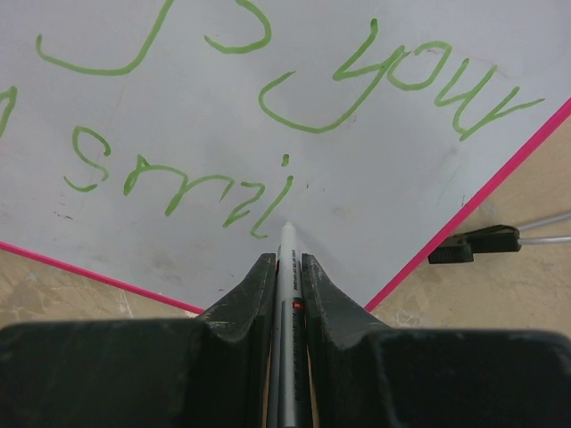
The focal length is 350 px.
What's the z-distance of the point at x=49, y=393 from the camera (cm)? 3.0 cm
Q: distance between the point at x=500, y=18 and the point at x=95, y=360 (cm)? 17.1 cm
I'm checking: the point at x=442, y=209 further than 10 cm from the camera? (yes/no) yes
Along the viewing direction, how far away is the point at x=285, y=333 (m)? 0.102 m
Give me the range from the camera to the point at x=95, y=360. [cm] 3.1 cm
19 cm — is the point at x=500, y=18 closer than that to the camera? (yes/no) yes
